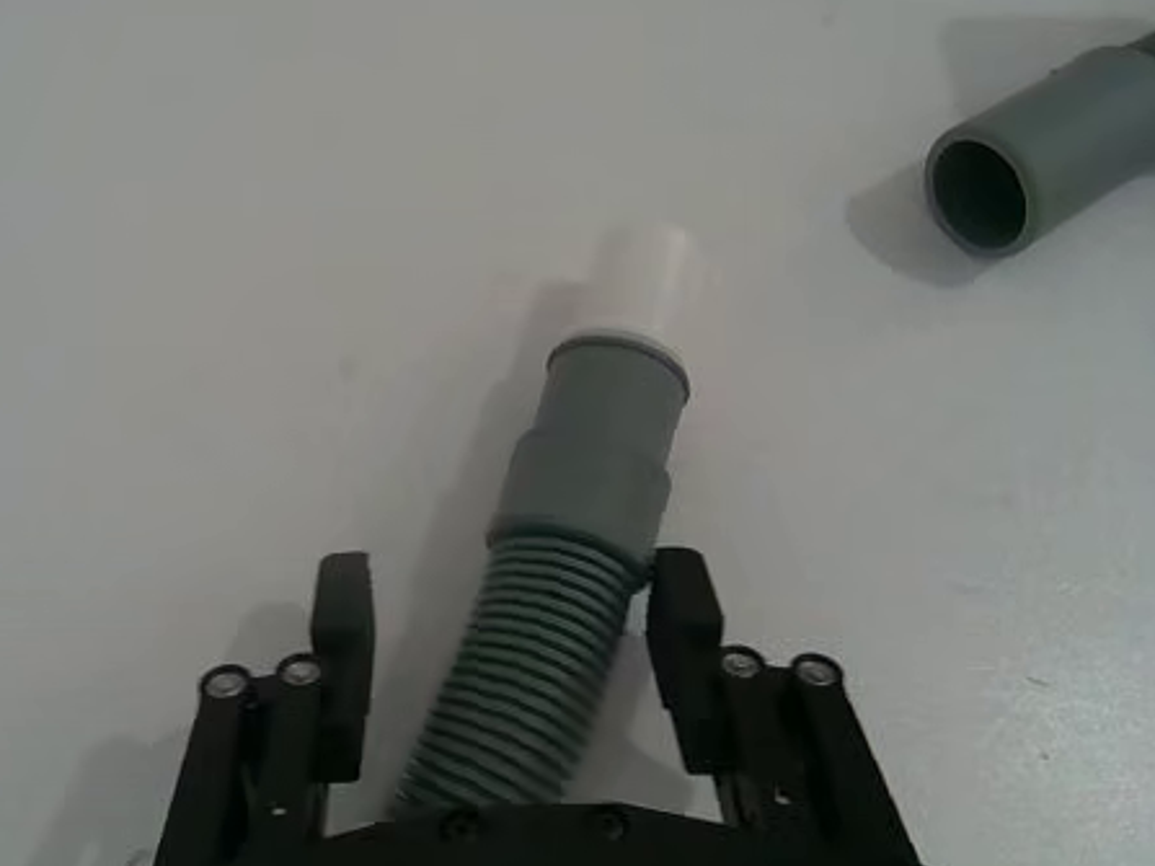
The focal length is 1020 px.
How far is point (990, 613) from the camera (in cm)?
17.9
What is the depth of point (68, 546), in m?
0.187
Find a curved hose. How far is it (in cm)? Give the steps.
Position in the image: (1032, 146)
Endpoints: (1094, 53), (1146, 165)
Size in pixels = √((1146 - 1094)² + (165 - 53)²) = 123 px
Real size ≈ 2.5 cm
Distance = focal length × real size / size in pixels = 1020 × 2.5 / 123 = 20.7 cm
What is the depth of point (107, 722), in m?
0.175
